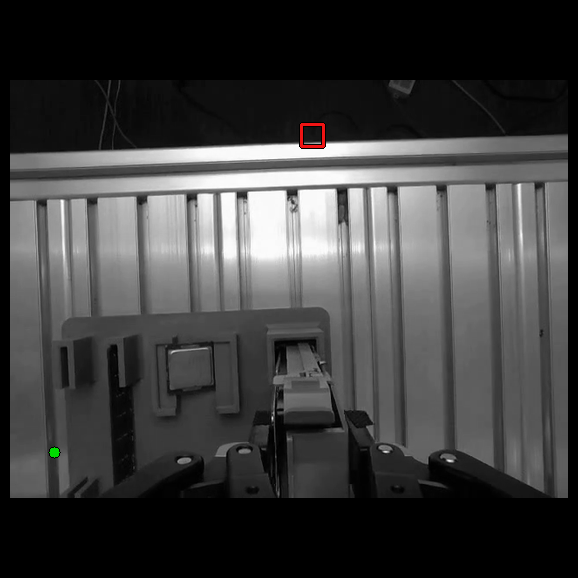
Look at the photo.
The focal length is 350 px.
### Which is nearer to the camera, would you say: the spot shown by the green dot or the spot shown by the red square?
spot shown by the green dot

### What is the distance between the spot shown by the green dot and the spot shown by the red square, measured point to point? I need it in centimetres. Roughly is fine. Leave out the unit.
108

